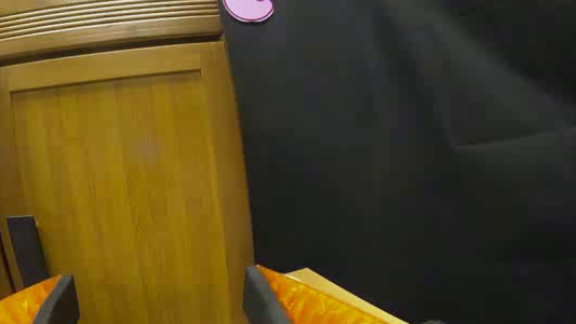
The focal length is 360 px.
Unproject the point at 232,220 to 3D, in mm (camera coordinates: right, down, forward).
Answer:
(-61, 77, 395)

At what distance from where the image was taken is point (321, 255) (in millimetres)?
1055

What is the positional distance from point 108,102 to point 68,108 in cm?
4.6

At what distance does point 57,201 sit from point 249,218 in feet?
0.72

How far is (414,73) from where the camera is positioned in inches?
41.62

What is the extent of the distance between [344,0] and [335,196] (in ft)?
2.53

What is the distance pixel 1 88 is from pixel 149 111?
175 mm

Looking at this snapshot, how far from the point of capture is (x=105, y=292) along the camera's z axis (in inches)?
13.39

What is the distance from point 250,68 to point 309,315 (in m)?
0.94

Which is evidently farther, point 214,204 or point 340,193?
point 340,193

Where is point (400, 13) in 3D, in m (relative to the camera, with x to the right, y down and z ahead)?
(0.430, -0.532, 1.057)

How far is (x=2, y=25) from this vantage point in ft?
0.87

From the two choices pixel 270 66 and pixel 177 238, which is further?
pixel 270 66

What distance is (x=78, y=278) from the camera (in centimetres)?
32.5

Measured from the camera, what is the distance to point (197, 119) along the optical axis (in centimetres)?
37.1

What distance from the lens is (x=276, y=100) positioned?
1007 millimetres

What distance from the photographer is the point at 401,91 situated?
109.8cm

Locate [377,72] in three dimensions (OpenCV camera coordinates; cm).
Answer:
(32.6, -32.4, 114.2)

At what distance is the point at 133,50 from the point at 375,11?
1026 mm

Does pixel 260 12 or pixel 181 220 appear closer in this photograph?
pixel 181 220

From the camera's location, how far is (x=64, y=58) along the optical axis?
0.990ft
